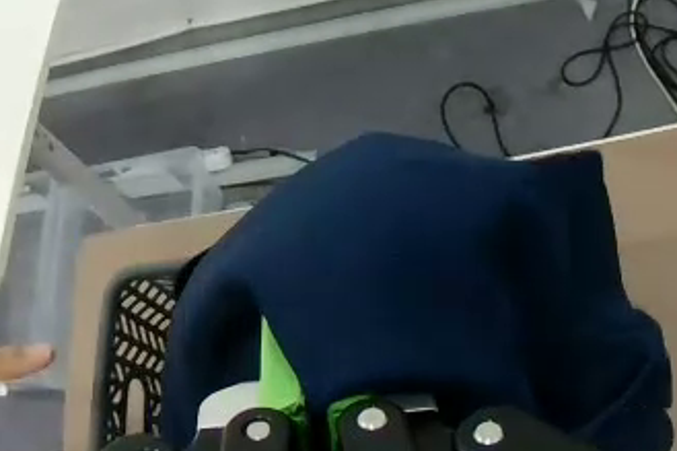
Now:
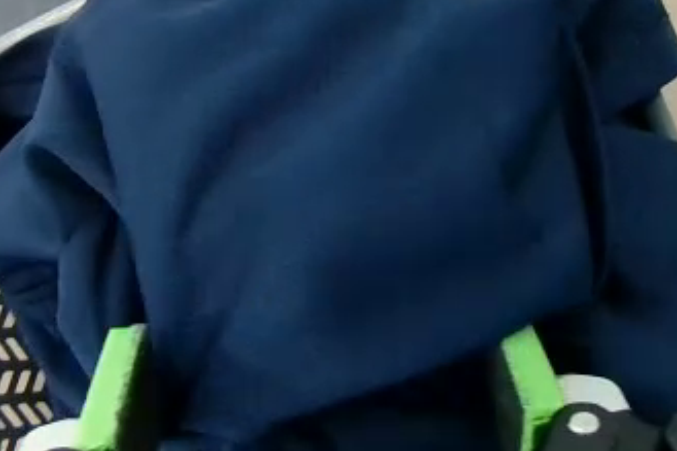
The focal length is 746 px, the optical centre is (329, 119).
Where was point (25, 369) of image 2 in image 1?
hidden
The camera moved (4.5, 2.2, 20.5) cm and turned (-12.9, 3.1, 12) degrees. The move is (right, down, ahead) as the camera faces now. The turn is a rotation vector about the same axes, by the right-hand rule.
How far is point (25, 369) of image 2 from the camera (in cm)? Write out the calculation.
Match in image 1: hidden, so can't triangulate
Depth ~ 33.0 cm
